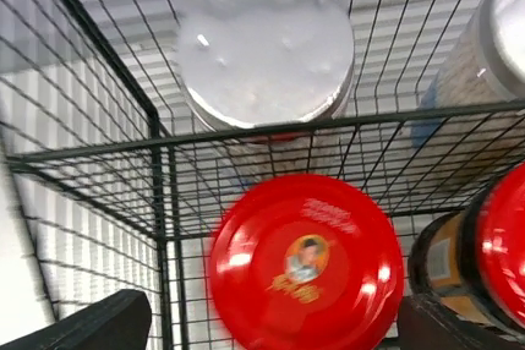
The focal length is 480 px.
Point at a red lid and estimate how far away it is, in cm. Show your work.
Location: (306, 257)
Edge pixels: (208, 272), (403, 272)
Apparent size = 403 - 208 = 195 px
Real size ≈ 6.3 cm
Distance from the camera = focal length * real size / apparent size = 480 * 6.3 / 195 = 15.5 cm
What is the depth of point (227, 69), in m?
0.14
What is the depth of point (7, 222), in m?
0.33
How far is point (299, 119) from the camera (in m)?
0.14
